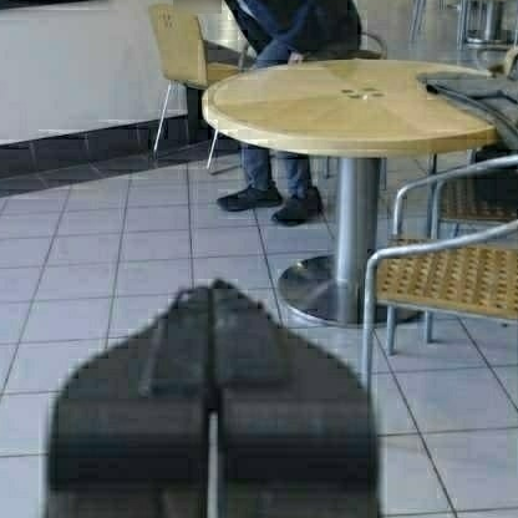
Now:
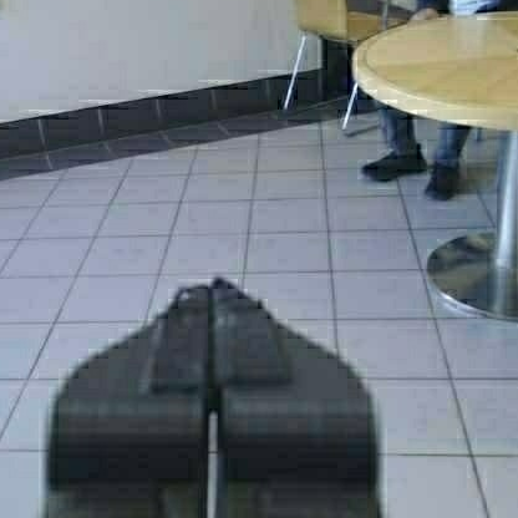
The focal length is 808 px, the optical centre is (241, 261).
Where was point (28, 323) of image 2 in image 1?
out of view
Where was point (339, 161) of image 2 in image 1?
[203, 197]
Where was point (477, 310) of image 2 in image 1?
[320, 320]
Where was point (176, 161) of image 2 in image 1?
[50, 200]
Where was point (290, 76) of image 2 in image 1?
[158, 121]
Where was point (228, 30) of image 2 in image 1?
[98, 78]
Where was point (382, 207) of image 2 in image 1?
[241, 236]
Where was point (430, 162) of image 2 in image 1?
[283, 195]
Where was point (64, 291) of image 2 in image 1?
out of view
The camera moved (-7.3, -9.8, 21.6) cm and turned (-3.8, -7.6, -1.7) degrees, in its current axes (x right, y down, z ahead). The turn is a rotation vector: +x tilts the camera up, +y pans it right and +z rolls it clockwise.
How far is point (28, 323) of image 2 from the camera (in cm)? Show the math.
In image 1: out of view, so can't triangulate
Estimated depth: about 220.8 cm
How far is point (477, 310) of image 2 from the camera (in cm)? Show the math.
In image 1: (320, 320)
Lens distortion: small
Corrected for the turn = (320, 320) rotated by (3.8, 7.6, 1.7) degrees = (429, 271)
Parallax in x = 429 - 477 = -48 px
Pixels from centre = 429 - 241 = 188 px
Depth = (focal length * move right - pixels from centre * move ahead) / parallax = (808 * (-7.3) - 188 * 21.6) / (-48) = (-5898.4 - 4060.8) / (-48) = -9959.2 / (-48) = 207.5 cm
